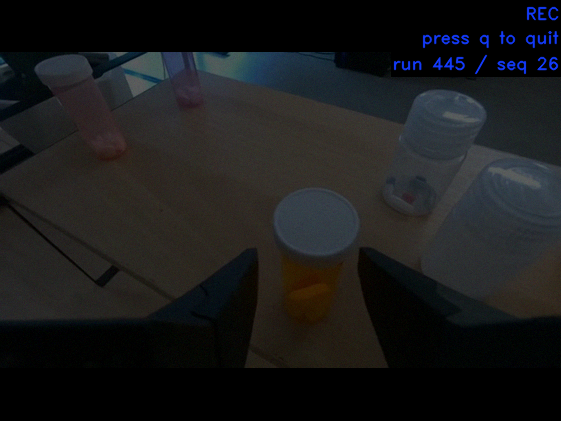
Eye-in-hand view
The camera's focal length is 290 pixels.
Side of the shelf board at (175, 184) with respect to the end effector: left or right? left
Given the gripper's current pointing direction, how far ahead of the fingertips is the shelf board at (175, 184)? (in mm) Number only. 81
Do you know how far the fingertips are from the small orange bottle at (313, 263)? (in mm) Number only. 27
